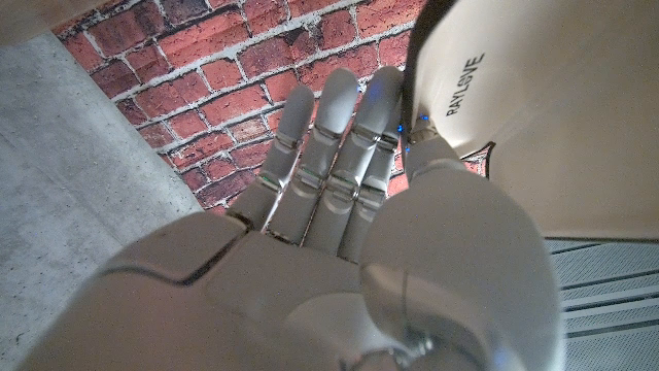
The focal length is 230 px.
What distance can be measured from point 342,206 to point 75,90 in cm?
82.6

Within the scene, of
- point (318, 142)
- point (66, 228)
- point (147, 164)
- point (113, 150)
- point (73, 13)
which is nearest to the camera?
point (318, 142)

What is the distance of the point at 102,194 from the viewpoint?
573mm

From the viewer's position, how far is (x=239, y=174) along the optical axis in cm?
71.9

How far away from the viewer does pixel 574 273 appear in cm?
115.8

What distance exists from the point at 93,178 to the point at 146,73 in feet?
0.897

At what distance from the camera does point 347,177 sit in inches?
4.39

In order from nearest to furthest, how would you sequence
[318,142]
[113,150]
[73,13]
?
[318,142] → [73,13] → [113,150]

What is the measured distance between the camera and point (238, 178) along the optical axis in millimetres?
727

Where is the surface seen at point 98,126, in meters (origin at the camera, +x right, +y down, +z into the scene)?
(-0.615, -0.163, 0.598)

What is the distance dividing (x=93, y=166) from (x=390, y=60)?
0.760 m

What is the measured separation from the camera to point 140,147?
2.286 feet

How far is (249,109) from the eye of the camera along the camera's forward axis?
1.985ft

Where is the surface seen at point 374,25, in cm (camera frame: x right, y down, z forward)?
(8.7, -33.3, 48.9)

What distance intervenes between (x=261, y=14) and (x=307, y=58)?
0.122 m

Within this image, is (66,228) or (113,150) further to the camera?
(113,150)

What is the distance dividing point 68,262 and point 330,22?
0.729 m

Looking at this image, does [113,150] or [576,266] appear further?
[576,266]

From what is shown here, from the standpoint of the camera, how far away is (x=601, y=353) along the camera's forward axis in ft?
3.791

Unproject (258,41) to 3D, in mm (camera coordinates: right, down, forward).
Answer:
(-169, -319, 519)

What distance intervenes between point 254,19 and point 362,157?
54.2cm

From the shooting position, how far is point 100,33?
49.2 centimetres

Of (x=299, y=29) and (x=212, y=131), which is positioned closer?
(x=299, y=29)
